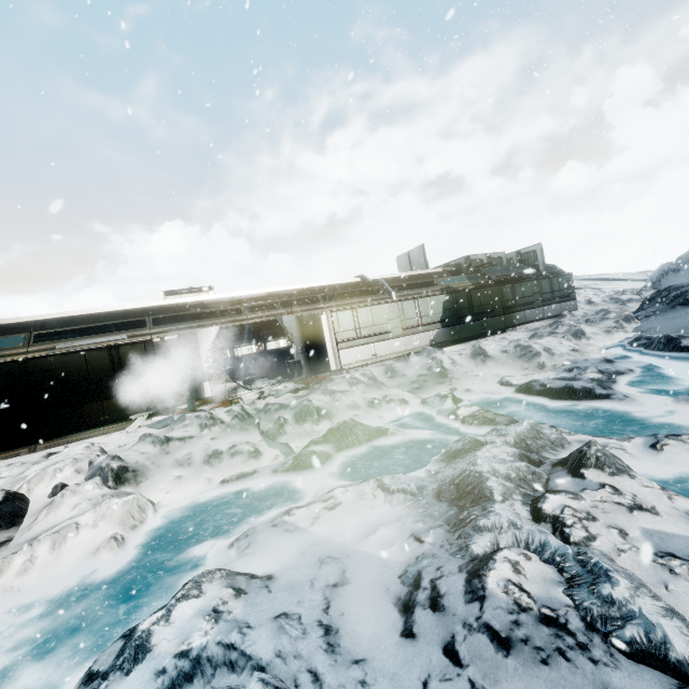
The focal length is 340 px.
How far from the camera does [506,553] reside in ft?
11.2

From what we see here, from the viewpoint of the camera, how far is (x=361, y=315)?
16.2 m

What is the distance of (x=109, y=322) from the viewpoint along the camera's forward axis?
42.3 ft

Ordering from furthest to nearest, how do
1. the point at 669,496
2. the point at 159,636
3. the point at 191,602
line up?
the point at 669,496
the point at 191,602
the point at 159,636

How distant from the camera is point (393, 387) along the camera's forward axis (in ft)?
42.6

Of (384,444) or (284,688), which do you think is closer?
(284,688)

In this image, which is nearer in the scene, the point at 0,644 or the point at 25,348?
the point at 0,644

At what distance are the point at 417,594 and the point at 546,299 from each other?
22.8m

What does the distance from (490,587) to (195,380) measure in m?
11.9

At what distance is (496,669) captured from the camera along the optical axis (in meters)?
2.49

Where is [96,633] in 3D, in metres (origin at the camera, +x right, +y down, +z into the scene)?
(-3.03, 3.53, 4.21)

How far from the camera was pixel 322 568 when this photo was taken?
13.3 ft

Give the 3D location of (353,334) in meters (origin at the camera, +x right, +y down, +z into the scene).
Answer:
(0.42, -0.47, 15.94)

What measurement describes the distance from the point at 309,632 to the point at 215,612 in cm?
101

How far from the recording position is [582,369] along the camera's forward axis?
10.7m

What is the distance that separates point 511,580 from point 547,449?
351 cm

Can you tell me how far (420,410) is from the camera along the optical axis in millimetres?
10523

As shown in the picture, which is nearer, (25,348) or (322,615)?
(322,615)

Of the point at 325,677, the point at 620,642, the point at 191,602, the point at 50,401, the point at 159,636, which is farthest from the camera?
the point at 50,401

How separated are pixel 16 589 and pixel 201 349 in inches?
336

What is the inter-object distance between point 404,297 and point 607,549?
1499 cm

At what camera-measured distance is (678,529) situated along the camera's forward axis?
139 inches

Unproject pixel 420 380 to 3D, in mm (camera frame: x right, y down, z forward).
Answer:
(2799, 1330, 12703)
